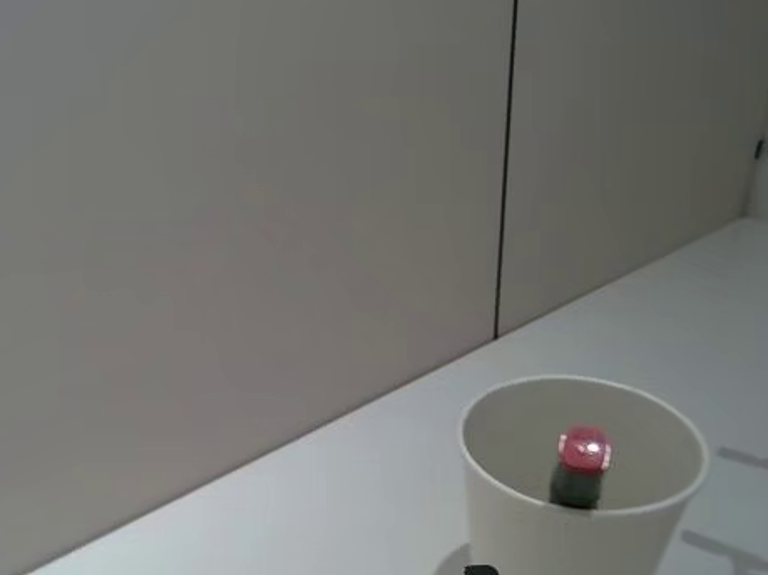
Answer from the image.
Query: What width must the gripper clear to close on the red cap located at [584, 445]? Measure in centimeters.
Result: 1.4
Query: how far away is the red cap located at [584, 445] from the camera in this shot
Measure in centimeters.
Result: 19.3
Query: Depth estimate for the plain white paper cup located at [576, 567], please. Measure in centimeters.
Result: 23.5
